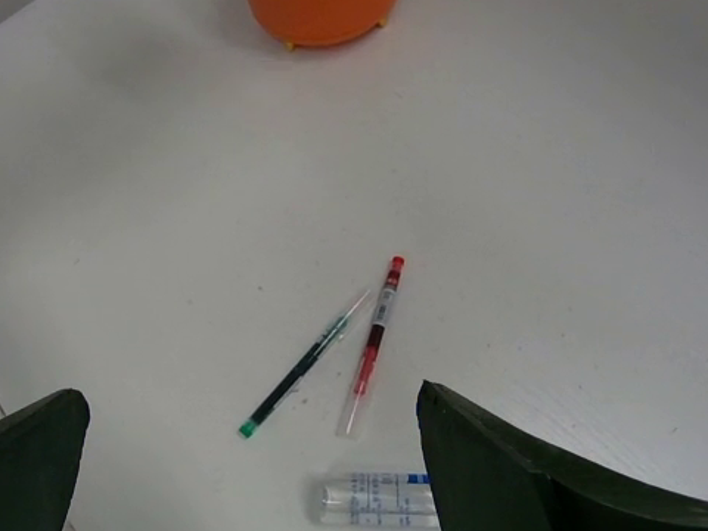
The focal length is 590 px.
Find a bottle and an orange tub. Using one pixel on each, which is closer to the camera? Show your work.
Bottle: at (354, 497), depth ≈ 35.7 cm
Orange tub: at (309, 6), depth ≈ 48.4 cm
Comparison: 35.7 < 48.4
Closer to the camera: bottle
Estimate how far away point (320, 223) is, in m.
0.470
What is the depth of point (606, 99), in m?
0.471
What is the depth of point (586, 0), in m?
0.514
